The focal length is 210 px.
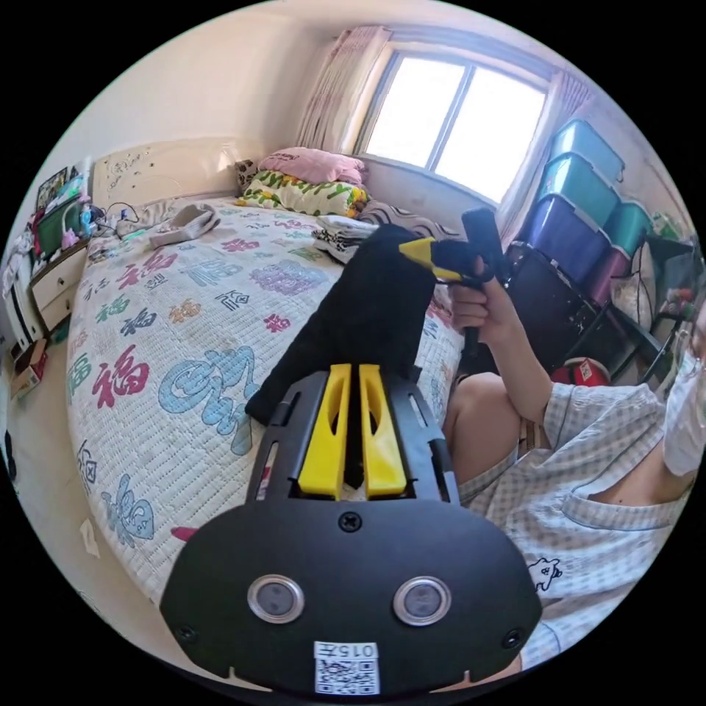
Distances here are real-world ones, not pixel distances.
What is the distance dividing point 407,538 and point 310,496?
0.035 m

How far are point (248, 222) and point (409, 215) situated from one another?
1040 mm

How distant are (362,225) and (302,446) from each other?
740 millimetres

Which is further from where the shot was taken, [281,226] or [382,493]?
[281,226]

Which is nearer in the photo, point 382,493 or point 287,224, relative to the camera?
point 382,493

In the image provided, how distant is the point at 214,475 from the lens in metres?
0.170

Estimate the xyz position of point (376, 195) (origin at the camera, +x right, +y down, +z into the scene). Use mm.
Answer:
(169, -1380, 1407)

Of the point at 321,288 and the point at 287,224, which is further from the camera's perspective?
the point at 287,224

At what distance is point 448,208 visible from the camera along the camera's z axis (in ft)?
4.112

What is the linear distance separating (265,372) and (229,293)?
9.02 inches

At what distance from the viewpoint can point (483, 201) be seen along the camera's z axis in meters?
1.103

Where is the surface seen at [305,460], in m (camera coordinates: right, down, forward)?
(-0.018, 0.036, 0.068)

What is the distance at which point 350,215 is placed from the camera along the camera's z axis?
4.123 ft

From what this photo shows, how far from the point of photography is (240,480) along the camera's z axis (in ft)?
0.582

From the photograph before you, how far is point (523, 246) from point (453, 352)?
2.748ft

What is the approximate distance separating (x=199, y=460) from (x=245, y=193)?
1.845 meters

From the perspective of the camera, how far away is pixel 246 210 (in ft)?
3.179

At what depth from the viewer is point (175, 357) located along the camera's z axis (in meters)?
0.252

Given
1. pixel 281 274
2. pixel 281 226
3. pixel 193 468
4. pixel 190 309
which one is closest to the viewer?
pixel 193 468

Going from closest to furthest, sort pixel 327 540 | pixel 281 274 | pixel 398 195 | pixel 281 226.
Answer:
pixel 327 540 → pixel 281 274 → pixel 281 226 → pixel 398 195

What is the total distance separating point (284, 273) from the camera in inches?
19.44

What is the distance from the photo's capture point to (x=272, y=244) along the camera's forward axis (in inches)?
24.24

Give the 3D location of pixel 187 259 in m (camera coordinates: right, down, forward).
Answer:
(-0.491, -0.289, 0.436)
